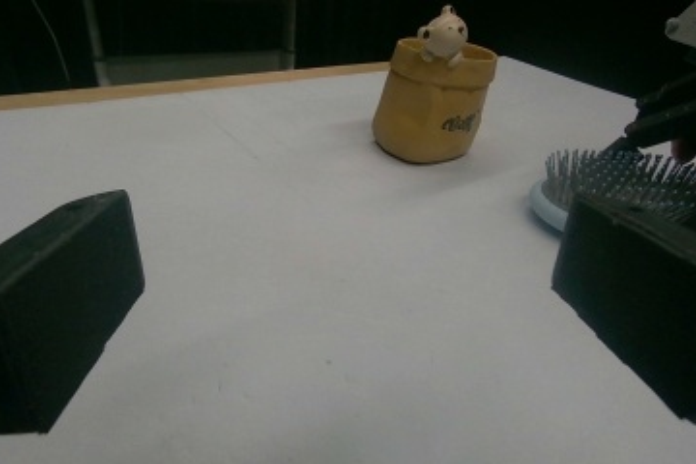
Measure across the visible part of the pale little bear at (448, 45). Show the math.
Physical size ≈ 3.3 cm
Edge pixels: (430, 24), (462, 61)
Size in the image = √((462 − 430)² + (61 − 24)²) = 49 px
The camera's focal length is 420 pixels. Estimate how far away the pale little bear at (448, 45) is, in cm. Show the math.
Distance = focal length × physical size ÷ size in the image = 420 × 3.3 ÷ 49 = 28.3 cm
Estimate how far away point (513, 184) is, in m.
0.309
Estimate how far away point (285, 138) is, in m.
0.337
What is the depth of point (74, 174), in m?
0.257
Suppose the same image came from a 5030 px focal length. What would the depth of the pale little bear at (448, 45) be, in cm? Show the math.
Distance = focal length × physical size ÷ size in the image = 5030 × 3.3 ÷ 49 = 338.8 cm
